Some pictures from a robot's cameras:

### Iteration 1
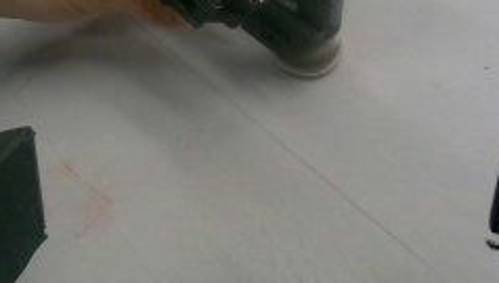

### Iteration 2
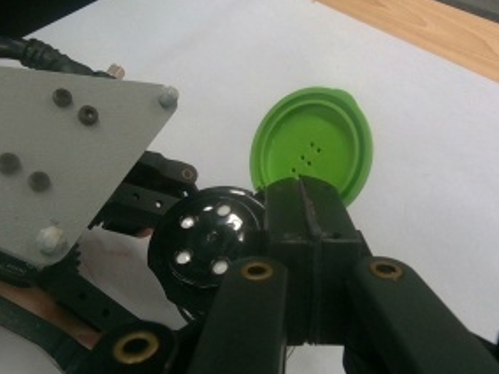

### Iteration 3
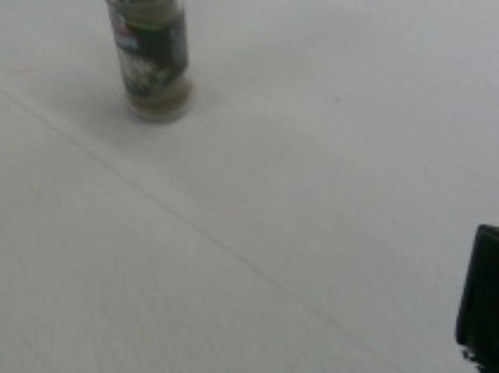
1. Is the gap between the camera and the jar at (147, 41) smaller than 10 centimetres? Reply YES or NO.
NO.
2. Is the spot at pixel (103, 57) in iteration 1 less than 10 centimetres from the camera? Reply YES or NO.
NO.
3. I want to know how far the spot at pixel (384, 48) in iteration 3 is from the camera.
33 centimetres.
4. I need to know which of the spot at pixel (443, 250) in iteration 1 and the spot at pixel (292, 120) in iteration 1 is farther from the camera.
The spot at pixel (292, 120) in iteration 1.
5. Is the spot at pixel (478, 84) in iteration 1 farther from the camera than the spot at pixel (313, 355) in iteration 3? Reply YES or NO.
YES.
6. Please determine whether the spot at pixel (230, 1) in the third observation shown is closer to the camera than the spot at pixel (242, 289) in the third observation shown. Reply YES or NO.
NO.
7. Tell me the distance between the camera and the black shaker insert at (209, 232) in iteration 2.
11 centimetres.
